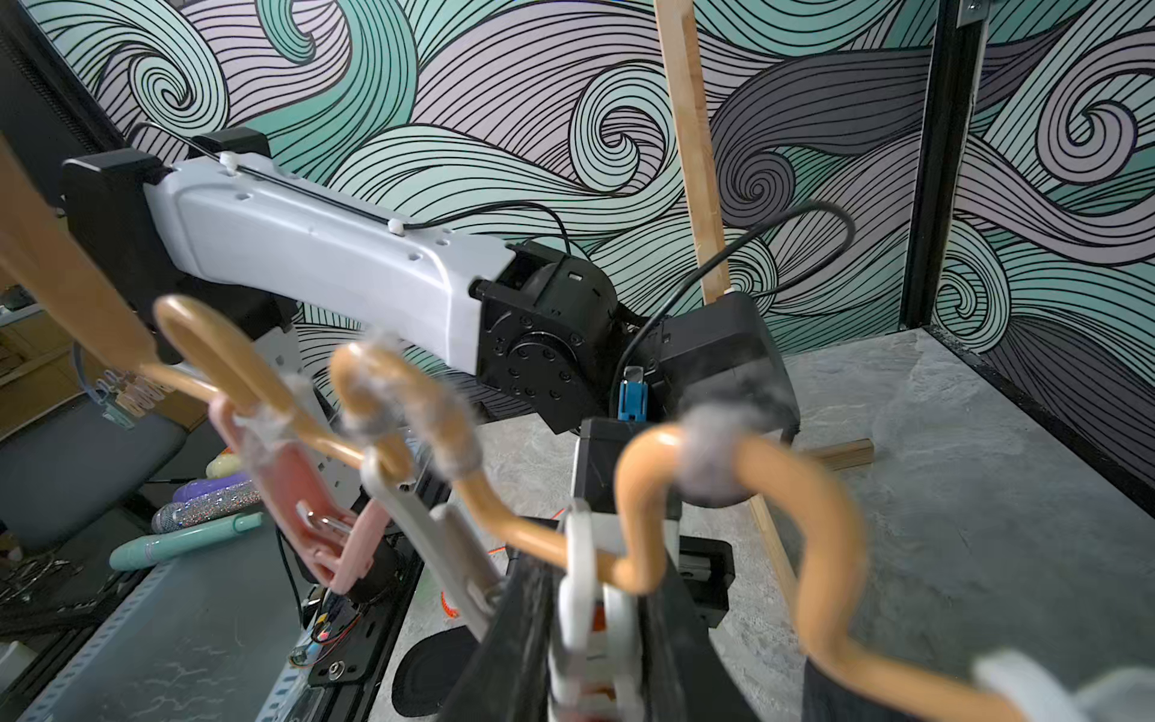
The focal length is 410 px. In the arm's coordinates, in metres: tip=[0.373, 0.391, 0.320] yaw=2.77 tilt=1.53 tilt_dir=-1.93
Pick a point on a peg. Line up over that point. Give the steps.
Peg: pixel (579, 563)
Where the gripper would land: (589, 588)
Gap right in the image ≈ 0.003 m
Gap up in the image ≈ -0.007 m (measured parallel to the ground, though from here the point appears above the landing spot)
Image right, in the arm's axes = (cos(yaw), sin(yaw)) = (cos(2.77), sin(2.77)) = (-0.932, 0.363)
Image up, in the arm's axes = (-sin(yaw), cos(yaw)) = (-0.363, -0.932)
Move = gap right · image right + gap up · image up = 0.003 · (-0.932, 0.363) + (-0.007) · (-0.363, -0.932) = (0.000, 0.008) m
New position = tip + move = (0.373, 0.391) + (0.000, 0.008) = (0.373, 0.399) m
Distance to move = √(0.000² + 0.008²) = 0.008 m
Lined up to begin with (within 0.02 m)? 0.008 < 0.02, so yes
